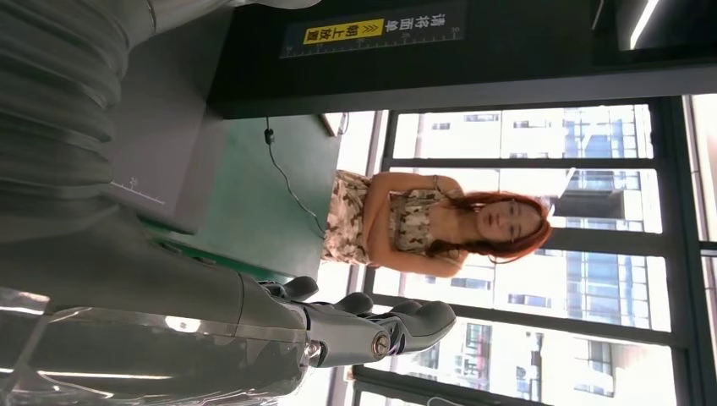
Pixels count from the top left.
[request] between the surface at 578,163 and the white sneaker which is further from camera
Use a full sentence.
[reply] The camera can't see the white sneaker from here.
[request] Where along the depth axis is the surface at 486,372, counting from the camera? Use a full sentence.
[reply] By my estimate, the surface at 486,372 is 2.67 metres from the camera.
[request] Of the surface at 404,185 and the surface at 209,146, is the latter farther from the camera?
[reply] no
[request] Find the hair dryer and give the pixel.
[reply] The camera can't see the hair dryer from here.
